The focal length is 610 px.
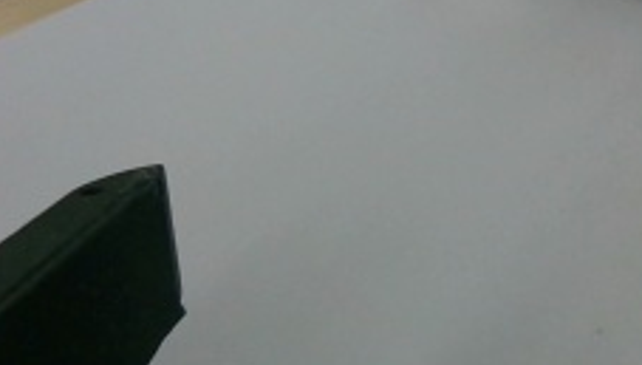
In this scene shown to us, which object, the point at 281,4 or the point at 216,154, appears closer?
the point at 216,154

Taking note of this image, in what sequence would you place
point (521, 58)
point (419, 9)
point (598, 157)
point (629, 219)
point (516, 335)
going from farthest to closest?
point (419, 9), point (521, 58), point (598, 157), point (629, 219), point (516, 335)

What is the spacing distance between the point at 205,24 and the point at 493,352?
25.6cm

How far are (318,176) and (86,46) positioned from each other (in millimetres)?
176

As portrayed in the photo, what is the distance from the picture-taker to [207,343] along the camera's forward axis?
0.724ft

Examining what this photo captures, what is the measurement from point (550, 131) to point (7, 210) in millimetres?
237

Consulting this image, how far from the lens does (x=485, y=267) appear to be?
0.226 meters

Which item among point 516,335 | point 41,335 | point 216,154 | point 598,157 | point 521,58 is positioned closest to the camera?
point 41,335

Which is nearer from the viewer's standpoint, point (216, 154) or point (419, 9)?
point (216, 154)

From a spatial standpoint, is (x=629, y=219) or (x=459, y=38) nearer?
(x=629, y=219)

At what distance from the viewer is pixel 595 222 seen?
233mm

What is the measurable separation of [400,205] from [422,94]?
74mm

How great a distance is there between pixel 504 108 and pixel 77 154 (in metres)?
0.199

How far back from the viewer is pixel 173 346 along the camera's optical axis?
0.222 metres

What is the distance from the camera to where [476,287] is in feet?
0.724

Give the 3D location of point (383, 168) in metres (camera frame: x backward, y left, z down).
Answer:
(-0.269, -0.028, -0.006)

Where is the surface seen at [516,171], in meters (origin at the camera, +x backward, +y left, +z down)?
(-0.257, -0.085, -0.005)

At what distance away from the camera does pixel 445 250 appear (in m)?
0.234

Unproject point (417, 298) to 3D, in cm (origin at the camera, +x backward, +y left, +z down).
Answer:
(-22.1, -3.5, 4.2)

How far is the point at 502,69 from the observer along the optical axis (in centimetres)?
30.8

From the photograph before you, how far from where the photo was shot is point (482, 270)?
0.225 metres

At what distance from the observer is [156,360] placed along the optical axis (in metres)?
0.217

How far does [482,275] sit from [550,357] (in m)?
0.038
